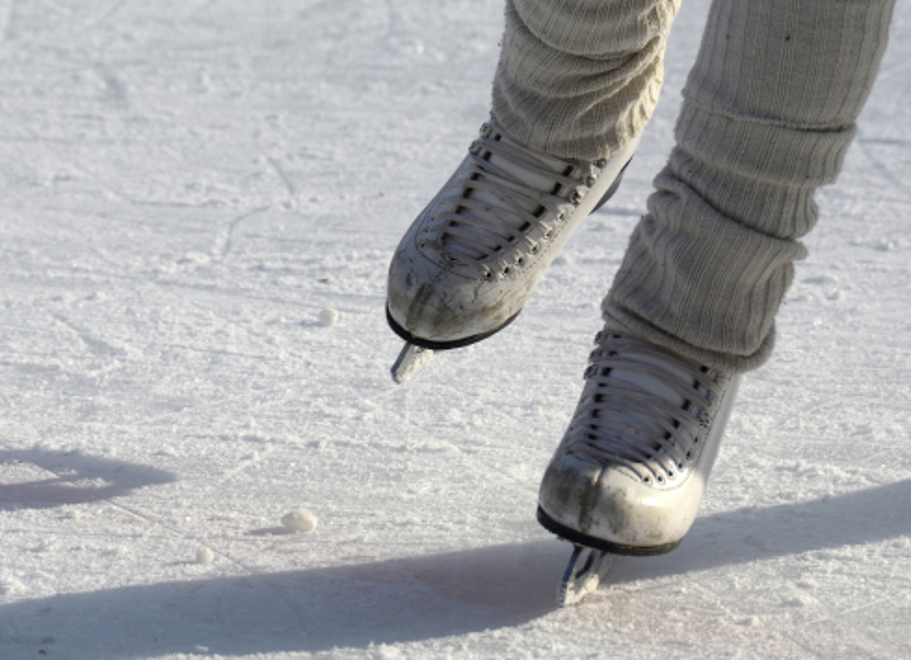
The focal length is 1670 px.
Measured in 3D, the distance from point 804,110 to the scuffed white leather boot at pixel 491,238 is 26 centimetres.
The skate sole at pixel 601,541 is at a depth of 109 centimetres.
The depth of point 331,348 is 150 centimetres.
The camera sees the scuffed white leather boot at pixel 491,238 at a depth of 123 centimetres.
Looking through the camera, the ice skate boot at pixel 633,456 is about 112 centimetres away.
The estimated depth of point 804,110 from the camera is 109 centimetres.
